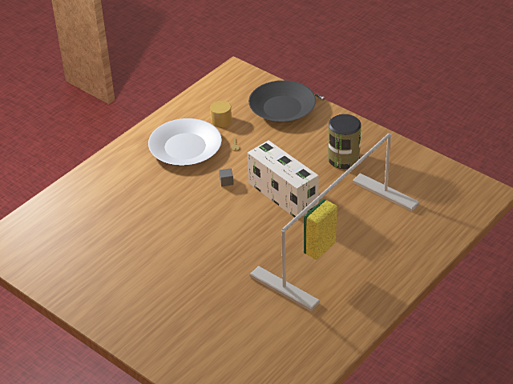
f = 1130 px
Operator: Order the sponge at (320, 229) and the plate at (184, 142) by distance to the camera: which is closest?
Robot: The sponge
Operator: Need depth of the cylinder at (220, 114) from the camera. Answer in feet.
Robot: 8.9 ft
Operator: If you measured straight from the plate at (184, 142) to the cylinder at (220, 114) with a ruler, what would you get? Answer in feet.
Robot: 0.4 ft
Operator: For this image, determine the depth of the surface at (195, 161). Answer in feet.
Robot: 8.6 ft
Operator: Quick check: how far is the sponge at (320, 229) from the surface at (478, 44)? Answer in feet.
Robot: 7.3 ft
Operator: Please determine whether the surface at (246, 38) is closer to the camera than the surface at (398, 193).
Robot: No
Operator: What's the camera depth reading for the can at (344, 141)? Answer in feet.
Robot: 8.4 ft
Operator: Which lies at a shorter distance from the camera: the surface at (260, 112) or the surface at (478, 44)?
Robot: The surface at (260, 112)
